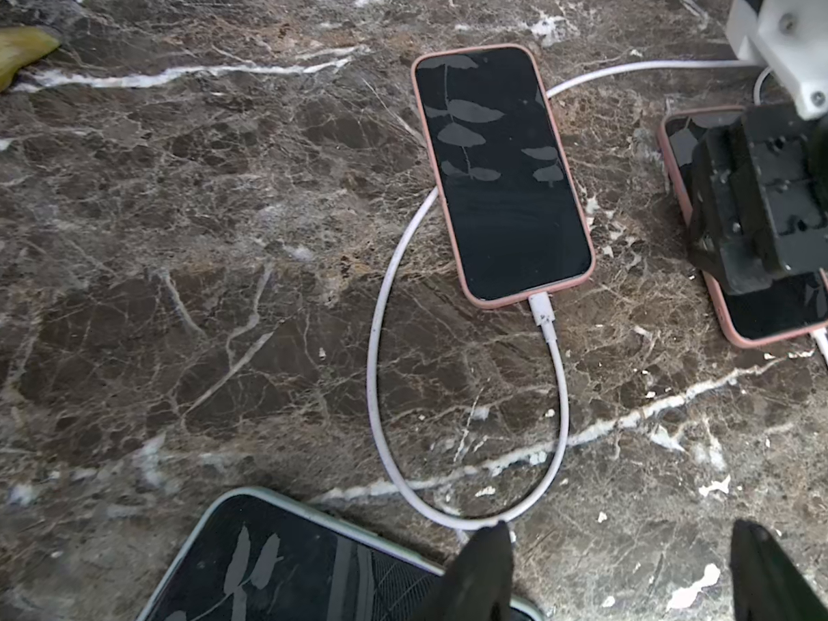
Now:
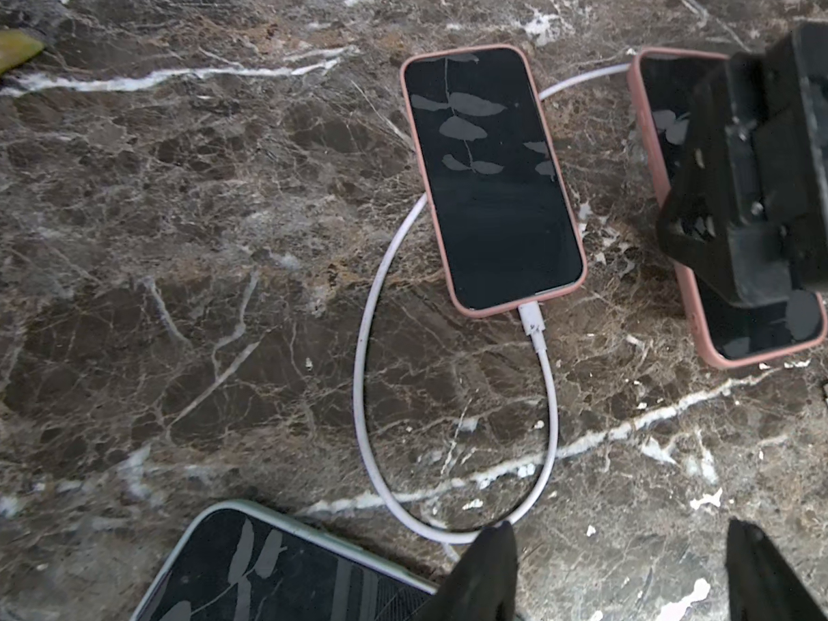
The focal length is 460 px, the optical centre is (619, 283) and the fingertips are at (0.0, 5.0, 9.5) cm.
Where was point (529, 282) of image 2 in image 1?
[537, 275]
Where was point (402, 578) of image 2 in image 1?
[417, 564]
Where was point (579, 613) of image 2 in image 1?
[592, 598]
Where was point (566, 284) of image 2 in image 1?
[574, 276]
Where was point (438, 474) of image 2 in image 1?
[451, 462]
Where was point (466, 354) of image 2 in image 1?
[477, 344]
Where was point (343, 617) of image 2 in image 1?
[362, 601]
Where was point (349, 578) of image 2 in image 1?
[367, 562]
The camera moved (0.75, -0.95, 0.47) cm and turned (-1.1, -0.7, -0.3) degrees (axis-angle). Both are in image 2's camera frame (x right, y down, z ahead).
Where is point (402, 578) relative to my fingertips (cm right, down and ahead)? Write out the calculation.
In image 1: (417, 564)
Lens distortion: small
Corrected for the turn = (417, 564) rotated by (1.1, 0.7, 0.3) degrees = (424, 550)
Parallax in y = 550 − 578 = -28 px
Pixels from centre = 550 − 283 = 267 px
Depth = (focal length × move down − pixels from centre × move ahead) / parallax = (460 × (-0.95) − 267 × 0.47) / (-28) = (-437 − 125.49) / (-28) = -562.49 / (-28) = 20.1 cm
Right of the camera ≈ -9.5 cm
Down from the camera ≈ 12.1 cm
Offset = (right, down, depth) − fingertips = (-9.5, 12.1, 20.1) − (0.0, 5.0, 9.5) = (-9.5, 7.1, 10.6) cm
Is that point where the fingertips would close? no
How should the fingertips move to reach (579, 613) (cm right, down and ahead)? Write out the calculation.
In image 1: (592, 598)
Lens distortion: small
Corrected for the turn = (592, 598) rotated by (1.1, 0.7, 0.3) degrees = (596, 585)
Parallax in y = 585 − 613 = -28 px
Pixels from centre = 585 − 283 = 302 px
Depth = (focal length × move down − pixels from centre × move ahead) / parallax = (460 × (-0.95) − 302 × 0.47) / (-28) = (-437 − 141.94) / (-28) = -578.94 / (-28) = 20.7 cm
Right of the camera ≈ -1.8 cm
Down from the camera ≈ 13.9 cm
Offset = (right, down, depth) − fingertips = (-1.8, 13.9, 20.7) − (0.0, 5.0, 9.5) = (-1.8, 8.9, 11.2) cm
Is that point where the fingertips would close? no
